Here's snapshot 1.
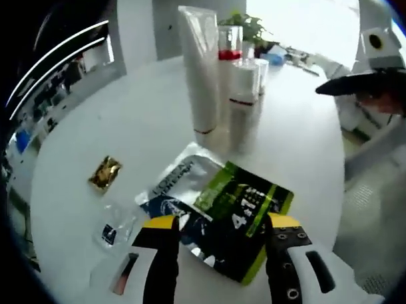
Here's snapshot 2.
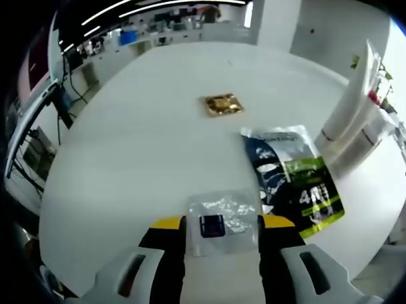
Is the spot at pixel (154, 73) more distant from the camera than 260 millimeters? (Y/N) Y.
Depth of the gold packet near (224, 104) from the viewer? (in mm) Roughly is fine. The camera is separated from the gold packet near (224, 104) by 232 millimeters.
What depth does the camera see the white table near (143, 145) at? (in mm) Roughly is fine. The depth of the white table near (143, 145) is 185 millimeters.
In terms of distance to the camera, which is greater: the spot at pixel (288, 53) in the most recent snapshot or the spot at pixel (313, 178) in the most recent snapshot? Comparing how far the spot at pixel (288, 53) in the most recent snapshot and the spot at pixel (313, 178) in the most recent snapshot are from the camera, the farther is the spot at pixel (288, 53) in the most recent snapshot.
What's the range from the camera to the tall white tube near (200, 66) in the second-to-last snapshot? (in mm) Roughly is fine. The camera sees the tall white tube near (200, 66) in the second-to-last snapshot at a depth of 120 millimeters.
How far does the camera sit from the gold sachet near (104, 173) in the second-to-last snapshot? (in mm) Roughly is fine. The gold sachet near (104, 173) in the second-to-last snapshot has a depth from the camera of 196 millimeters.
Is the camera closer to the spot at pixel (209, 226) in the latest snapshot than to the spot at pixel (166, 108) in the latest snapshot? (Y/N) Y.
